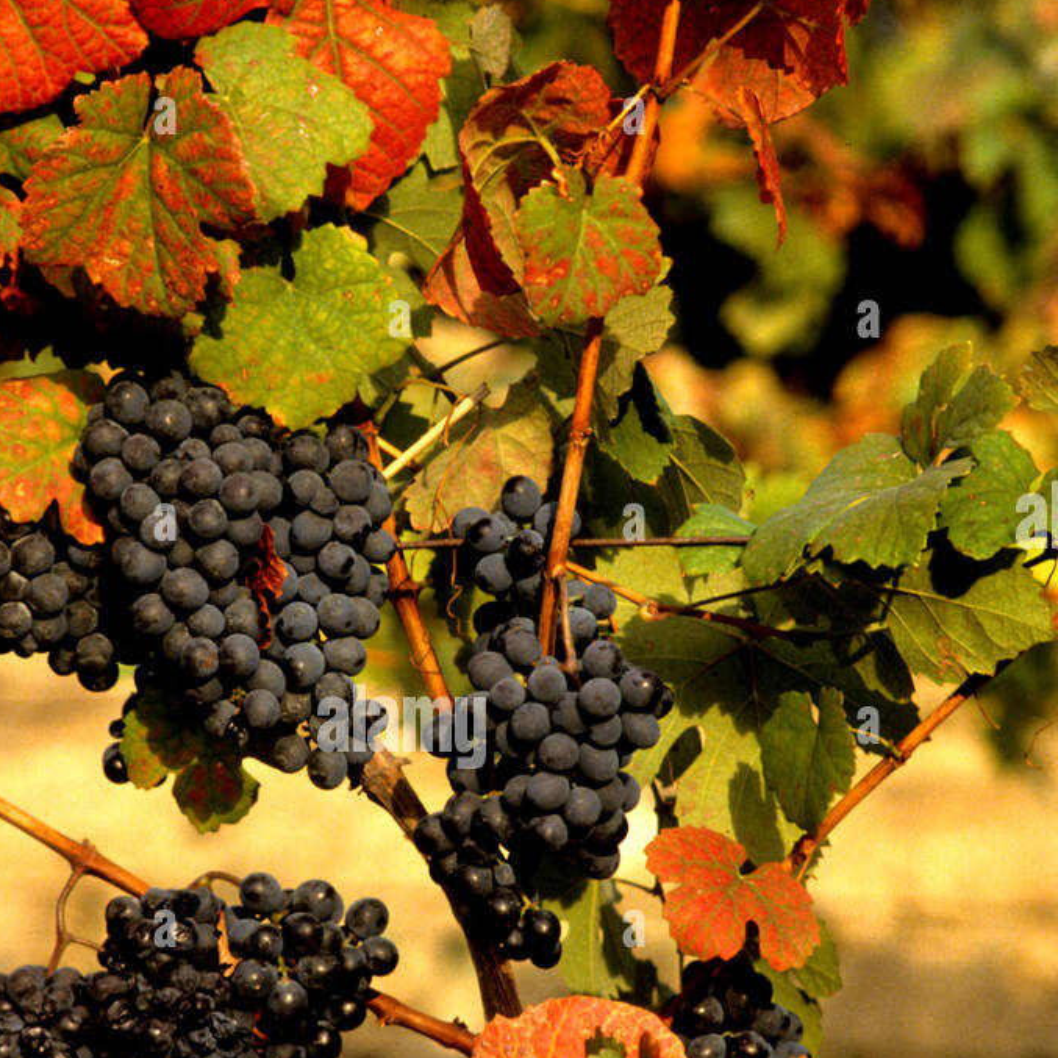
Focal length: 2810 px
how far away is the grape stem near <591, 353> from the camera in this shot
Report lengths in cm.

93.1

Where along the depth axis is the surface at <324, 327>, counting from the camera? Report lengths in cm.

93.4

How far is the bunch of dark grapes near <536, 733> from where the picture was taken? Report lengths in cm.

92.1

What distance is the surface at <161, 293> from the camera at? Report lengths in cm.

91.2

